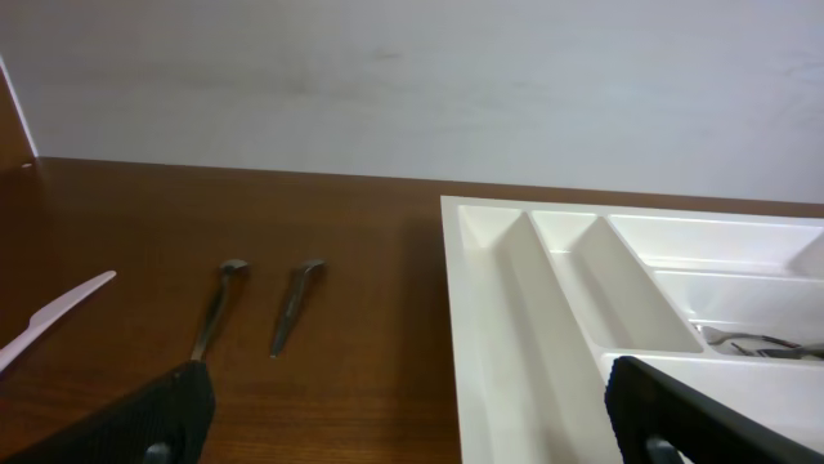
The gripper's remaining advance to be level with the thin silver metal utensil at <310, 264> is twenty-nine centimetres.
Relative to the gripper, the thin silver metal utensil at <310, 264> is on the left.
